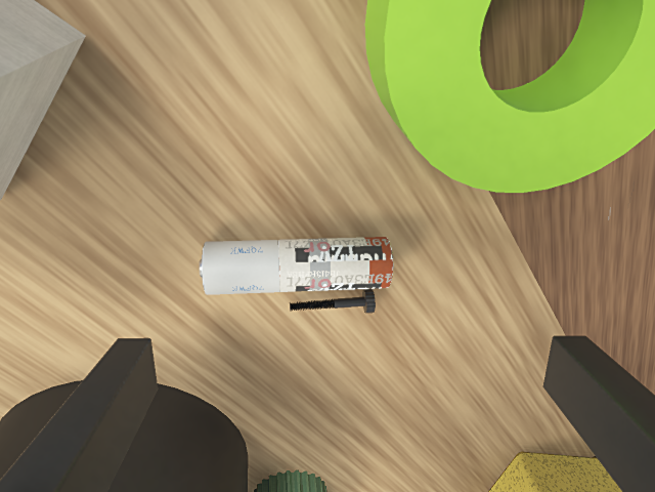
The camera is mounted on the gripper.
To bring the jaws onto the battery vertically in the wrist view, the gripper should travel 0.016 meters up.
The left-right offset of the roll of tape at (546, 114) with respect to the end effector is 0.041 meters to the right.
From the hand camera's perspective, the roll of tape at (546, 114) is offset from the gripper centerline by 0.054 meters up.
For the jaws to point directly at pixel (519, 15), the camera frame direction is up.
